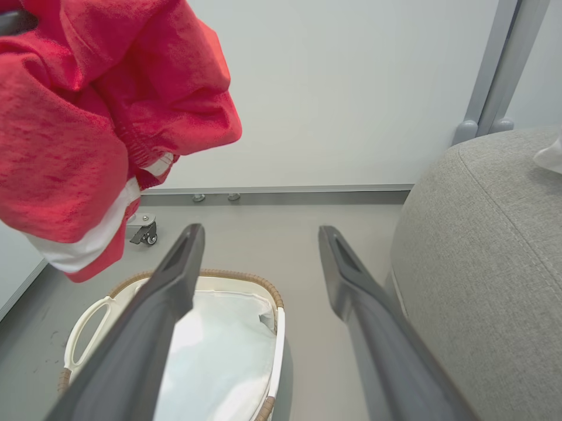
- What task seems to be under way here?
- Probably putting laundry into a basket
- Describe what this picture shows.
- A gripper's two dark fingers point toward a pale basket on a grey floor, with red and white fabric at the upper left, a grey upholstered piece of furniture on the right and white panels behind.
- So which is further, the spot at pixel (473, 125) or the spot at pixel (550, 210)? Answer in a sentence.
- My answer is the spot at pixel (473, 125).
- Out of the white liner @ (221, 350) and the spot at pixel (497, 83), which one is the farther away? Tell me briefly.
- the spot at pixel (497, 83)
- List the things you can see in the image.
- Red and white cloth, lined basket, grey upholstered furniture, white panels, caster wheel, gripper fingers
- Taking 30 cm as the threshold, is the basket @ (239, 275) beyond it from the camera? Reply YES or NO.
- YES
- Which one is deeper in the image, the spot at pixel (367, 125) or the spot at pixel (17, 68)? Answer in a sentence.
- The spot at pixel (367, 125) is further away.
